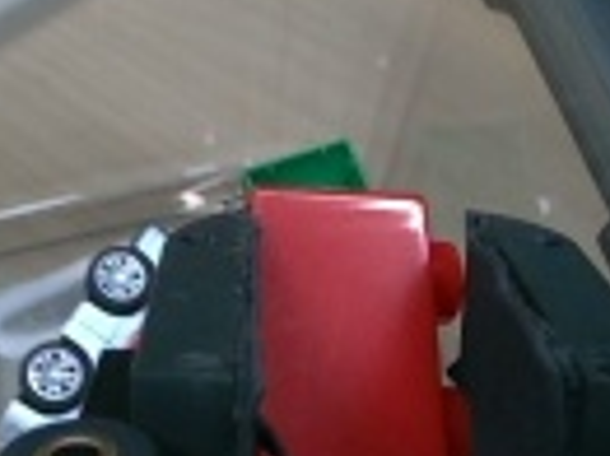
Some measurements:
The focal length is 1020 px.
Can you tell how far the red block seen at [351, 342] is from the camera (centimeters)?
around 10.5 centimeters
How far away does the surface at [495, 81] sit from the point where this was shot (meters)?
around 0.222 meters
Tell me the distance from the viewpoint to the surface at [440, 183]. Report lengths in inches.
around 10.3 inches
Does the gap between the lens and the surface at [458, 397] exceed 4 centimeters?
yes
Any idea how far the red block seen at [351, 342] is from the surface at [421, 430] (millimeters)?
around 12 millimeters
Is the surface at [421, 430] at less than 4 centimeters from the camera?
no
